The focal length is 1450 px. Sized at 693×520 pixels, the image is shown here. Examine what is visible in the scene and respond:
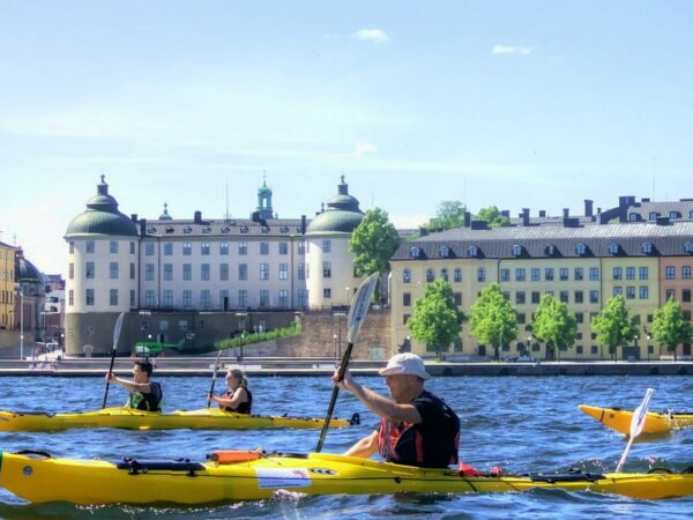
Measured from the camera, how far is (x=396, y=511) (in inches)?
650

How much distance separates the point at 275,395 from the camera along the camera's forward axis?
59051 millimetres

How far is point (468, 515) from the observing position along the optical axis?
1664cm

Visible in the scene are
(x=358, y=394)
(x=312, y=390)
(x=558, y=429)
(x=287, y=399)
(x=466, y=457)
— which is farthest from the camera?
(x=312, y=390)

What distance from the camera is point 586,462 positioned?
2409 cm

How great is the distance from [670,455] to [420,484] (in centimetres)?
1003

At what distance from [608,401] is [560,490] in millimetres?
35651

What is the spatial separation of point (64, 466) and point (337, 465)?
3.19 m

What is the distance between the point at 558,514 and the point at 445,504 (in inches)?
53.8

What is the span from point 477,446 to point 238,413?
16.5ft

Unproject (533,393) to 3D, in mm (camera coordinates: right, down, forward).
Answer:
(7534, 5391, 58581)

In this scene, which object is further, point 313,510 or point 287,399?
point 287,399

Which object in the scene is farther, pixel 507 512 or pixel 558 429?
pixel 558 429

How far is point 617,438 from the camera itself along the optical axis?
99.5 feet

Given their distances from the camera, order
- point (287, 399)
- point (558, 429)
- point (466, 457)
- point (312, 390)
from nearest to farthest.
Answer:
point (466, 457)
point (558, 429)
point (287, 399)
point (312, 390)

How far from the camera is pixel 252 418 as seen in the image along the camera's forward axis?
1222 inches

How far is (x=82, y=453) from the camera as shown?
25934 millimetres

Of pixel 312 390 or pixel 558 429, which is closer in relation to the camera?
pixel 558 429

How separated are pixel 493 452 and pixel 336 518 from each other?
11222 millimetres

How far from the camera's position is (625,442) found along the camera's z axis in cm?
2925

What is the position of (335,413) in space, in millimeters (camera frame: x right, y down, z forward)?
(-330, 4619, 43936)

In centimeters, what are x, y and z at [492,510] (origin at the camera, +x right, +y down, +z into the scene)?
(171, 292, 1696)

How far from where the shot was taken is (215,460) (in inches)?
693
